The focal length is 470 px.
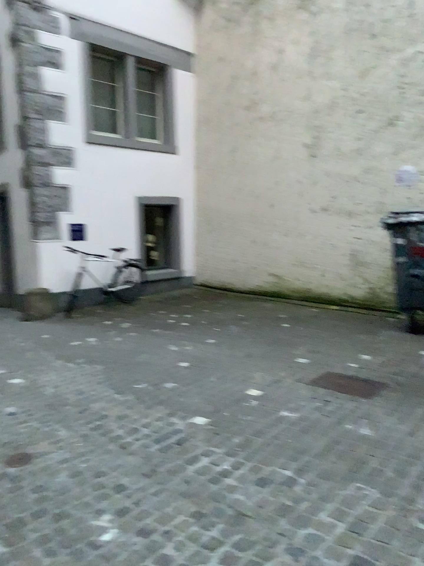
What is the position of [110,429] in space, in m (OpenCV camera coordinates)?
(-0.68, 1.03, 3.15)

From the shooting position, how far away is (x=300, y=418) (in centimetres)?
315

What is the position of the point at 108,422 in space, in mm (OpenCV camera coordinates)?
(-719, 1016, 3264)

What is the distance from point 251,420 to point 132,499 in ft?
3.55

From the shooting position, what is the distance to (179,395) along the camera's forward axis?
3678 mm

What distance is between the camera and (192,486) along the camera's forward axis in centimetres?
244

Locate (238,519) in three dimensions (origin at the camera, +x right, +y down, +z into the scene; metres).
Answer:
(0.13, 1.13, 2.17)

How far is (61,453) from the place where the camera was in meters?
2.83

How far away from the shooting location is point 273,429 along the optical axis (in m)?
3.02

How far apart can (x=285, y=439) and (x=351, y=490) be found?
590mm

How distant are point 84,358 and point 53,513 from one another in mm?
2675

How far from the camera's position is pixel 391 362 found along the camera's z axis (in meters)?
4.14

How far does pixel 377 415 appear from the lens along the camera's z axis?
3.11 metres

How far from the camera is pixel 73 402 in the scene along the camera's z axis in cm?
366

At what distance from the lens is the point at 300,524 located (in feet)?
6.97

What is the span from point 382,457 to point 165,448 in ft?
4.12
